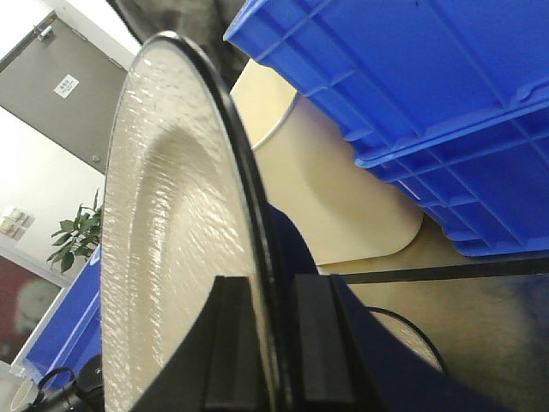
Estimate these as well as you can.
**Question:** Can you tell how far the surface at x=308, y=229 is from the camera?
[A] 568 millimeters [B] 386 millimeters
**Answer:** A

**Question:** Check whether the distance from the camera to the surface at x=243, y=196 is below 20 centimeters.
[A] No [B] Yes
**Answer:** B

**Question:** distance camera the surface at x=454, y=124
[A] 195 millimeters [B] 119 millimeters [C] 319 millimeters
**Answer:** C

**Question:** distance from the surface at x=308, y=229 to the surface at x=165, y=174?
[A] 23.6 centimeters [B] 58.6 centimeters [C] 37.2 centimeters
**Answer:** C

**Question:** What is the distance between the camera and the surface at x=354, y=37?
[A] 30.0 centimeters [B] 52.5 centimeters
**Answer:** A

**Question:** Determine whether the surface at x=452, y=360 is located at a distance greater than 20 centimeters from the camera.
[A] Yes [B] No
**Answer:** A

